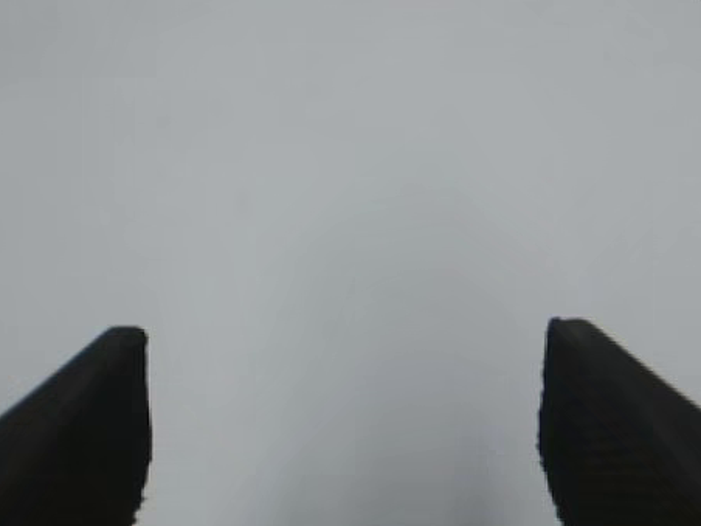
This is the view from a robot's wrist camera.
Give me the range from the camera to the point at (551, 79). Measure in centimetres. Roughly is fine. Reply in plain English.

Around 51 centimetres.

Let me check the distance from the point at (538, 362) to the point at (355, 331). Measure in centimetres. Roughly is fine. Reply in plain English.

About 10 centimetres apart.

Which is closer to where the photo was taken from, the point at (276, 474) or the point at (450, 174)? Reply in plain English.

The point at (276, 474), by the look of it.

farther from camera: the point at (538, 362) than the point at (331, 34)?

no

The point at (276, 474) from the point at (551, 79), distance in centimetres? Roughly is fine. Reply in plain English.

About 32 centimetres.

Find which of the point at (355, 331) and the point at (593, 152) lies farther from the camera. Reply in plain English.

Looks like the point at (593, 152).

